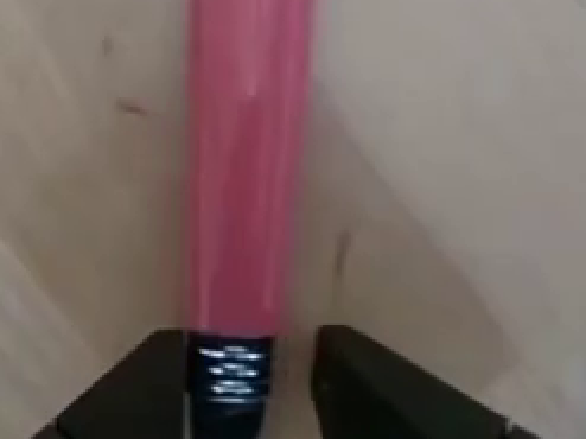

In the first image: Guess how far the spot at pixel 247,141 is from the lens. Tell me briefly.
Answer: About 9.7 centimetres.
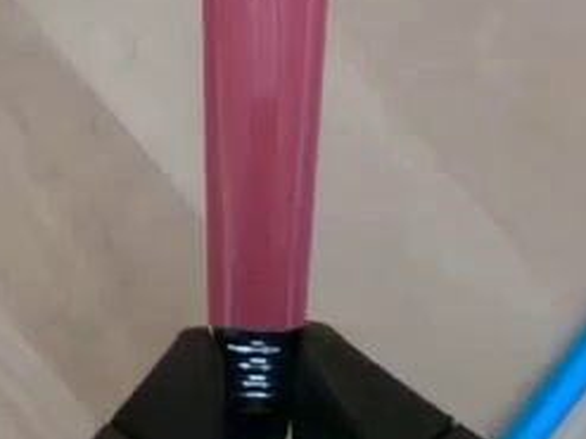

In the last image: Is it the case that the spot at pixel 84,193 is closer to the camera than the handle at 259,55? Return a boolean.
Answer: false
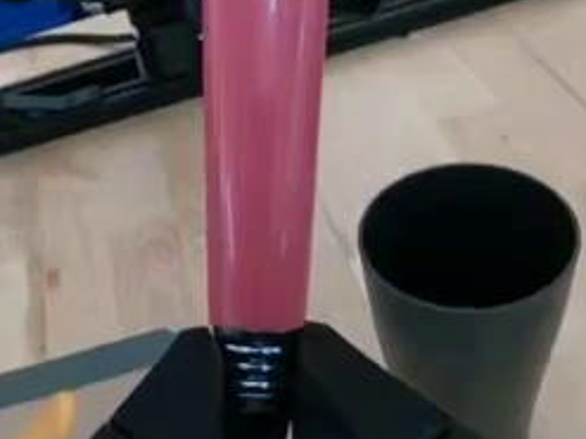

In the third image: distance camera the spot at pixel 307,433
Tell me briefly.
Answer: 8.9 centimetres, roughly.
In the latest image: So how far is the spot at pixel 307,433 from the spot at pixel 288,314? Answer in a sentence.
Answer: That's roughly 1.8 centimetres.
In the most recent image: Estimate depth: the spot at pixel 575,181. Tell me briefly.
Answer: Estimated at 49.0 centimetres.
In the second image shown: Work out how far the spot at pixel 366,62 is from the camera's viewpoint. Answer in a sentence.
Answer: The camera is 17.6 centimetres from the spot at pixel 366,62.
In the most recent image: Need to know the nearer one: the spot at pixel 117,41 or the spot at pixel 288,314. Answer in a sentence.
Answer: The spot at pixel 288,314 sits closer.
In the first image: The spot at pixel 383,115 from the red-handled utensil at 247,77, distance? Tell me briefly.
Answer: 2.2 centimetres or so.
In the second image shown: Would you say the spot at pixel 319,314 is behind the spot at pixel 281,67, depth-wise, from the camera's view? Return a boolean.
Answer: true
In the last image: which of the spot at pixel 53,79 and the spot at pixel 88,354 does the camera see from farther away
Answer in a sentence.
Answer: The spot at pixel 53,79 lies farther out.
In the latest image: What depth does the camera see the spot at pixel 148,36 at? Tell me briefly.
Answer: Depth: 58.3 centimetres.
